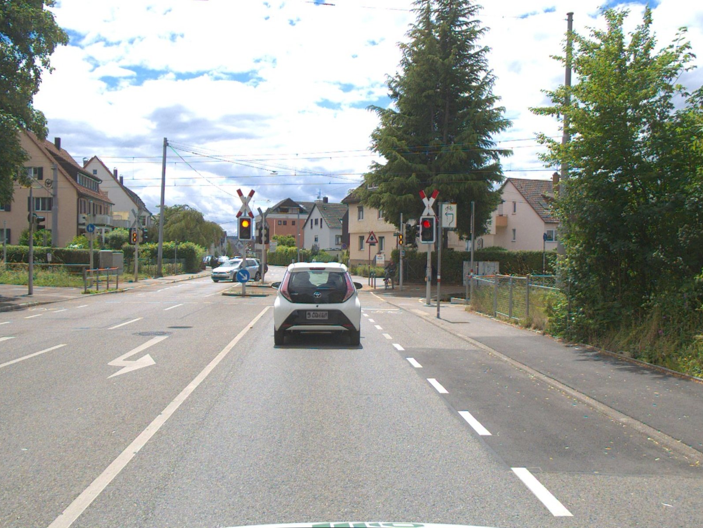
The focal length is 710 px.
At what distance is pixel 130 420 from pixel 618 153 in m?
9.53

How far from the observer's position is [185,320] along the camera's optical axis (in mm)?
17927

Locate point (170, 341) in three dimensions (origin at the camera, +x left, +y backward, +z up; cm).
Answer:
(340, -1322, -139)

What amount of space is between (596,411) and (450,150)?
106 feet

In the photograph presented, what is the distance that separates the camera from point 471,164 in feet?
135

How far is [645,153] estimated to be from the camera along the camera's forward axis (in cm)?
1269

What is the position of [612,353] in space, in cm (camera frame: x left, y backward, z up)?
(-425, -1171, -138)

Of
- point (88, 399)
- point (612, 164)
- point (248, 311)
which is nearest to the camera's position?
point (88, 399)

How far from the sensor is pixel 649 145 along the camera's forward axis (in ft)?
38.8

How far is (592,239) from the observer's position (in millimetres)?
13678

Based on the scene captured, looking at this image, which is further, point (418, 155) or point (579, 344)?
point (418, 155)

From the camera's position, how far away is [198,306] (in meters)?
23.1

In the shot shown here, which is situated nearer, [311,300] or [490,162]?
[311,300]

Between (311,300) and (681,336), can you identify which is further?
(311,300)

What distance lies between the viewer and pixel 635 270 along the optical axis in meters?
13.6

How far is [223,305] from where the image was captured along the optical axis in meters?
24.5

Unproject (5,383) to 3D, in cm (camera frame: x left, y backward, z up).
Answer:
(429, -867, -141)

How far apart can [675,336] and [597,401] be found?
3.82 m

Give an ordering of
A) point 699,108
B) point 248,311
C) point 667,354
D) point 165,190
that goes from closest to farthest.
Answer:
point 667,354, point 699,108, point 248,311, point 165,190

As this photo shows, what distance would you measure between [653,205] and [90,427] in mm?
9713

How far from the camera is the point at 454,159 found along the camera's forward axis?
3819cm

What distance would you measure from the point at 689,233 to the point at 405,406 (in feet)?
21.2

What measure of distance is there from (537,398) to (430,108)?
114 feet
